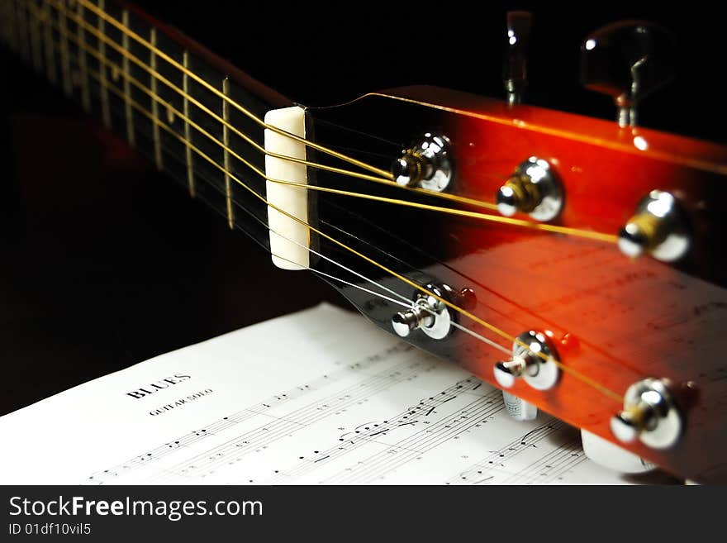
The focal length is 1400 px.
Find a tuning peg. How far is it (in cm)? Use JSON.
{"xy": [628, 63], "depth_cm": 33.2}
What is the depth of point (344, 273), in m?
0.422
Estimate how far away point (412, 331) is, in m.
0.395
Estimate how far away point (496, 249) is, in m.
0.357
